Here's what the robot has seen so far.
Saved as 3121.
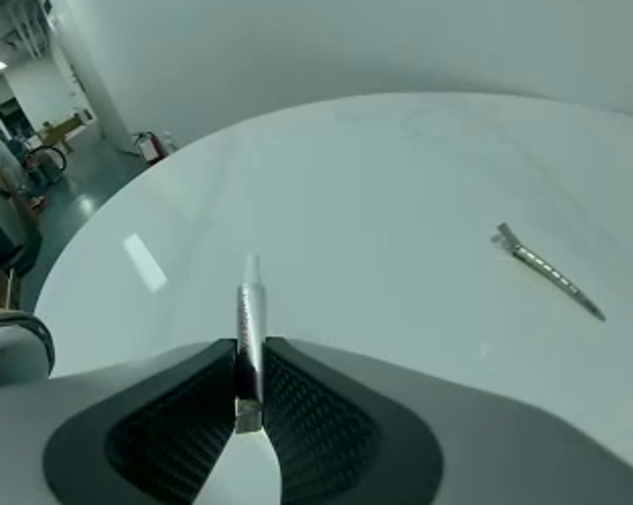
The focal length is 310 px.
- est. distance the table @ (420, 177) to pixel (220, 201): 8.1 in
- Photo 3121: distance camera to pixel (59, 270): 11.1 in
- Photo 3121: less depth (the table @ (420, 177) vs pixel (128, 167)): The table @ (420, 177)
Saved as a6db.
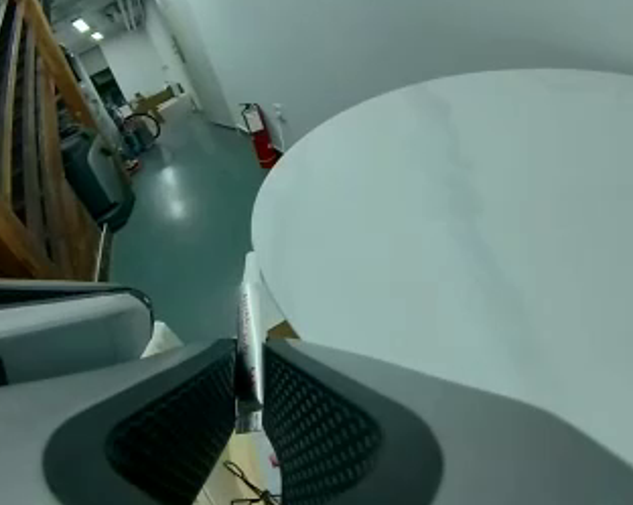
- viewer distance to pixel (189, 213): 74.0 in
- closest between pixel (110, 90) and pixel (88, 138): Pixel (88, 138)
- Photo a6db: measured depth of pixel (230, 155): 94.4 in
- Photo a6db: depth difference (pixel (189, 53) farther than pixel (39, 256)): 62.8 in
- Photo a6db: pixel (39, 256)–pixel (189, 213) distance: 44.2 in
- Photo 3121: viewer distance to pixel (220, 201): 12.4 in
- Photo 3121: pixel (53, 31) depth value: 73.7 in
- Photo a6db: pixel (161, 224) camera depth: 73.8 in
